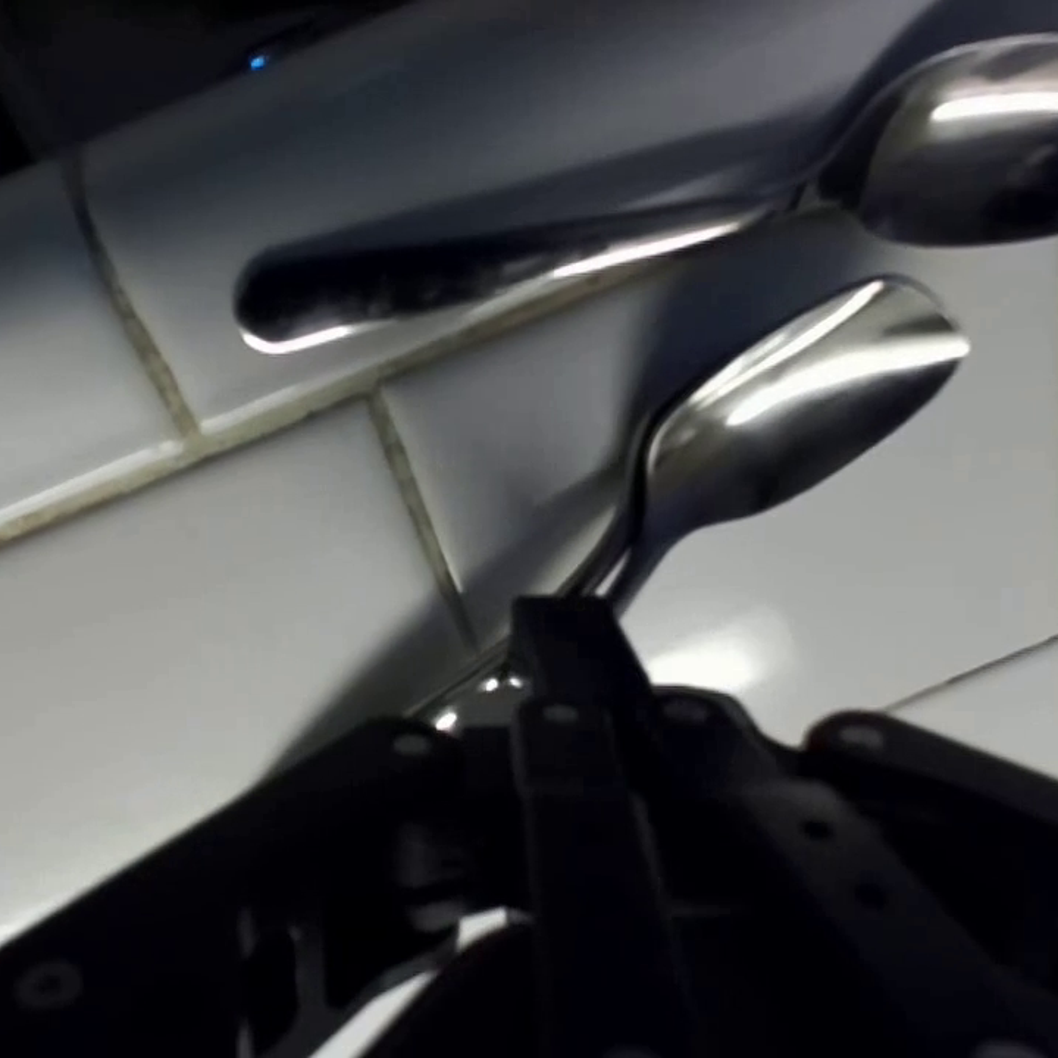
> Can you tell how far the separate spoon at 819,391 is from the camera?
16.6 cm
> longest dimension the separate spoon at 819,391
6.4 cm
